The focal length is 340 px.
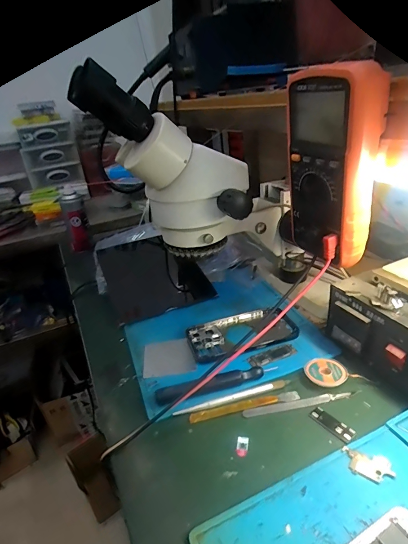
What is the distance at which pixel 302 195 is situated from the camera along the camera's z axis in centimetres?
35.2

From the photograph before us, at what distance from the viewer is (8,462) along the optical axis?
1125mm

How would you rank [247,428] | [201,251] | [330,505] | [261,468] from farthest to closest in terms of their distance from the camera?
[201,251] → [247,428] → [261,468] → [330,505]

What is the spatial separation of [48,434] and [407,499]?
3.940 feet

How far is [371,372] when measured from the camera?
15.25 inches

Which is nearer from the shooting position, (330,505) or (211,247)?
(330,505)

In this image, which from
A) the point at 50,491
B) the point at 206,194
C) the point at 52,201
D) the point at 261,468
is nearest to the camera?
the point at 261,468

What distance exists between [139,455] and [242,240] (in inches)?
17.99

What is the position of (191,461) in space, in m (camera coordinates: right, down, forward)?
(-0.012, 0.178, 0.315)

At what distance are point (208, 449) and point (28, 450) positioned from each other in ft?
3.636

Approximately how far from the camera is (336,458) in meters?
0.302

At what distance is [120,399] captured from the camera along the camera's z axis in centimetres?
39.3

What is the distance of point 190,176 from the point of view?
0.368 m

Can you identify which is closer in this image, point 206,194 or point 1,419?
point 206,194

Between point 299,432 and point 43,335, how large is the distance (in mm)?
1224

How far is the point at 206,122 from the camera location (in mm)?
794

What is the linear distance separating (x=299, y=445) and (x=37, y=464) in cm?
117.7

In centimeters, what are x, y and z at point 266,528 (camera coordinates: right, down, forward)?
(4.8, 19.7, 25.8)

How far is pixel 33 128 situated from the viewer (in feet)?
3.282

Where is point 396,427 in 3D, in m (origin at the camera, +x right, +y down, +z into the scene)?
(0.183, 0.148, 0.320)

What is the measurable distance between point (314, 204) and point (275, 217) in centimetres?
11.9

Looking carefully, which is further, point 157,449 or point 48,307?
point 48,307

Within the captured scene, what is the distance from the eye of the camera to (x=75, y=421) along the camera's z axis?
1180 mm
